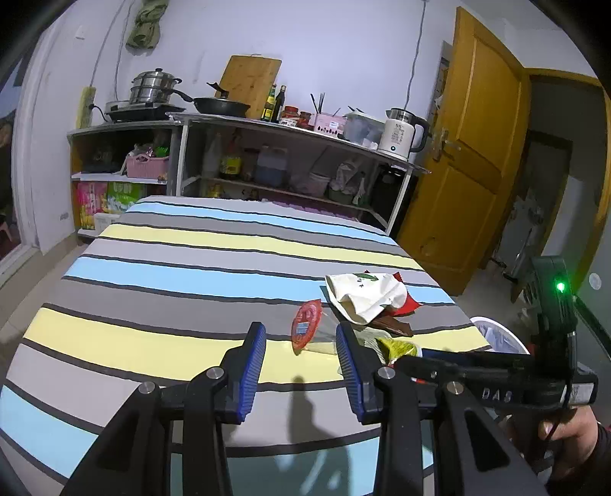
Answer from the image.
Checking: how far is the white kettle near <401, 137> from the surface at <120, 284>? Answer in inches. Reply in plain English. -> From the white kettle near <401, 137> to the surface at <120, 284> it is 41.9 inches.
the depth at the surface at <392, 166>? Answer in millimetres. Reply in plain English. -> From where the picture was taken, the surface at <392, 166> is about 1324 millimetres away.
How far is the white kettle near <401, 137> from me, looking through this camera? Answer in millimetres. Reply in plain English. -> Looking through the camera, the white kettle near <401, 137> is about 841 millimetres away.
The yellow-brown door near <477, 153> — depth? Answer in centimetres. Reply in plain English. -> The camera is separated from the yellow-brown door near <477, 153> by 94.8 centimetres.
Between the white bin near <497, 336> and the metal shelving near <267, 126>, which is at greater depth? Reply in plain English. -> Of the pair the white bin near <497, 336> and the metal shelving near <267, 126>, the one farther out is the metal shelving.
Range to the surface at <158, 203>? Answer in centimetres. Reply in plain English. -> The distance between the lens and the surface at <158, 203> is 39.4 centimetres.
